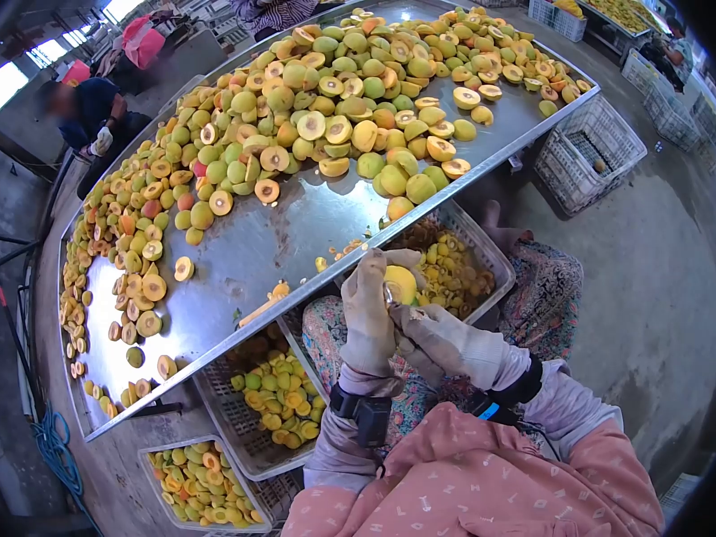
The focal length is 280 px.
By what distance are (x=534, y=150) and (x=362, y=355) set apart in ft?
3.367

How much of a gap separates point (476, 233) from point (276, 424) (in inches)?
30.87

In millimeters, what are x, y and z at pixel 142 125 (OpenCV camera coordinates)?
(-970, -652, 830)

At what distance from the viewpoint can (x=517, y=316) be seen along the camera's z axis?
0.468m

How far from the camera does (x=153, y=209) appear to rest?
0.635m

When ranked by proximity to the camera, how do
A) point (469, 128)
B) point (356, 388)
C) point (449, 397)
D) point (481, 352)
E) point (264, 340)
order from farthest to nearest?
point (264, 340) → point (469, 128) → point (449, 397) → point (356, 388) → point (481, 352)

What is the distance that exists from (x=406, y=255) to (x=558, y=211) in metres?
0.922

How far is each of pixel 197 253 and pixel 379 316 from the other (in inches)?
21.37

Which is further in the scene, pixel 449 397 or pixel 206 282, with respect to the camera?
pixel 206 282

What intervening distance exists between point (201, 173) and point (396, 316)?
633 mm

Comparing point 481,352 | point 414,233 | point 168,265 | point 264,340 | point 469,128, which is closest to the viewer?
point 481,352

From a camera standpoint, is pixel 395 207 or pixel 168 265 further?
pixel 168 265

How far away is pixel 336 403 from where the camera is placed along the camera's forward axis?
0.306 meters

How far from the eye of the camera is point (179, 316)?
0.567 meters

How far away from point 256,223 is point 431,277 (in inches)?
17.97

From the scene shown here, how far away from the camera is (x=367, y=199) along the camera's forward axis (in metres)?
0.562

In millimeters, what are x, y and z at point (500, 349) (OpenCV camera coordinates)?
(151, 86, 254)

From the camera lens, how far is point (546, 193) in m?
0.864

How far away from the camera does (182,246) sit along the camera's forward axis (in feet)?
2.040

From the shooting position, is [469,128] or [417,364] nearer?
[417,364]

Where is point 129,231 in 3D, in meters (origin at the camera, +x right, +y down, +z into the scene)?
(-0.661, -0.105, 0.588)

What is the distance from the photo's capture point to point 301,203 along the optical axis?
0.587m

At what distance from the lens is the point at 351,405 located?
29.6cm
